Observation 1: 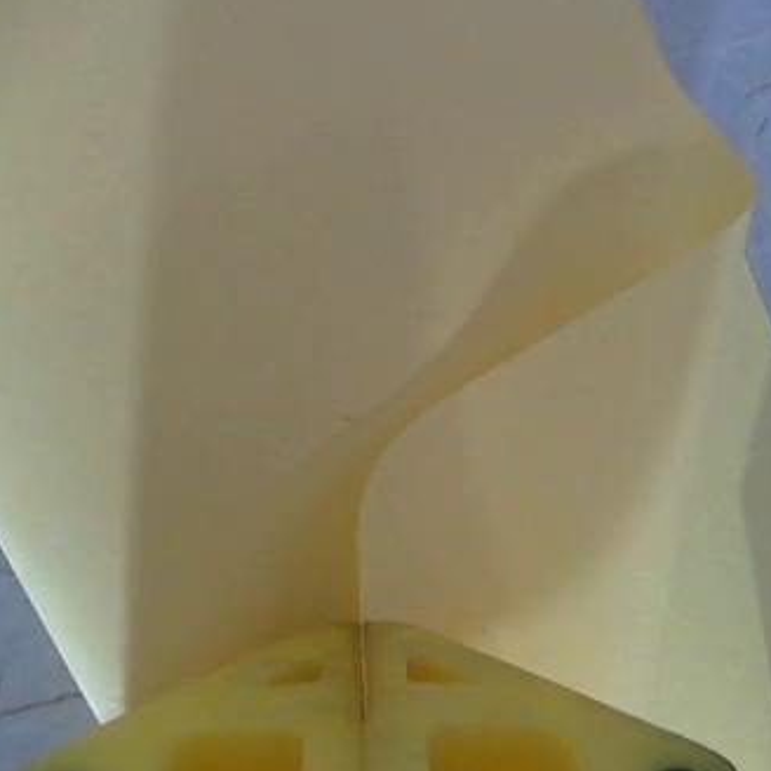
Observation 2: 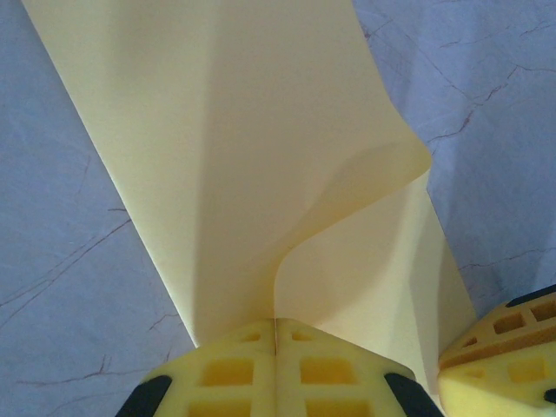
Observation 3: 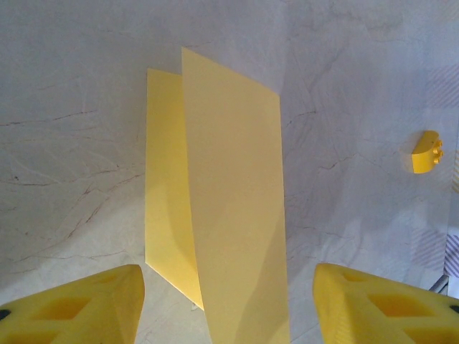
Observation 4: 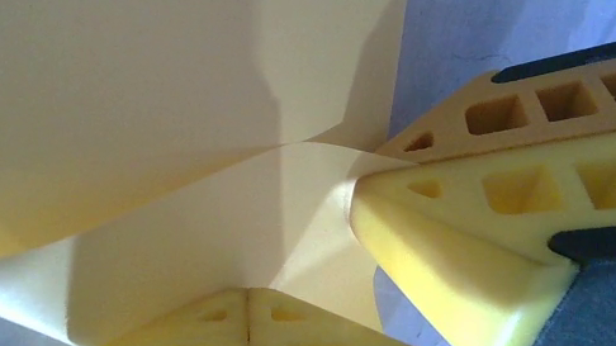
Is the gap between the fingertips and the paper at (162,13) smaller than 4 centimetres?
No.

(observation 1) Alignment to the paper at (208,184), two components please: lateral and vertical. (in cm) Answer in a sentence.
Aiming the tool tip at the paper at (208,184) without moving forward requires 1.5 centimetres to the left and 4.5 centimetres up.

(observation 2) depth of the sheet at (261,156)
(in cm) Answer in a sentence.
The sheet at (261,156) lies at roughly 10.0 centimetres from the camera.

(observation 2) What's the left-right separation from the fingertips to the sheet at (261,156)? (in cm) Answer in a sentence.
For the fingers to line up with the sheet at (261,156), the hand should shift 0.4 centimetres to the left.

